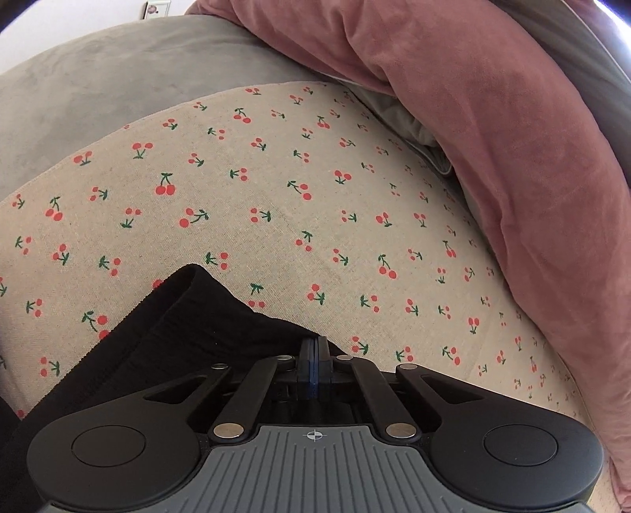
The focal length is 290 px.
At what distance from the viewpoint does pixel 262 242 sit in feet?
0.544

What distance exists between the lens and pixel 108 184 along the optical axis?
140 millimetres

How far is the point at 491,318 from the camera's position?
0.219 metres

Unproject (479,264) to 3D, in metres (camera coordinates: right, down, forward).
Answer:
(0.149, -0.007, 0.241)

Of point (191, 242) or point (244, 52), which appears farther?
point (244, 52)

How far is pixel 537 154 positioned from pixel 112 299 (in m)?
0.297

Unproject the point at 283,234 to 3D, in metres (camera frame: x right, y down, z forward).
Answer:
(-0.019, -0.022, 0.173)

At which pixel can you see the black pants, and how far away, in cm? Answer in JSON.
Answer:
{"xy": [165, 339], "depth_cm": 11.7}

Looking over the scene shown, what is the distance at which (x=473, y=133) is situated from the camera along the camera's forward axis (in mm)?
192

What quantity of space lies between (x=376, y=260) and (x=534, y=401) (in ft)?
0.705

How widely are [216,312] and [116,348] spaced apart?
0.168 feet

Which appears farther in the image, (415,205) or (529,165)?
(415,205)

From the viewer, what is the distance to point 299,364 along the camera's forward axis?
108mm

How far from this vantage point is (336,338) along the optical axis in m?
0.161

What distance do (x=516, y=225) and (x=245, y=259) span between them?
0.222 meters

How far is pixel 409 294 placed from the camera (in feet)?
0.631

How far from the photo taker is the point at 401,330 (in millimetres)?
178

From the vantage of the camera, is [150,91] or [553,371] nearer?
[150,91]
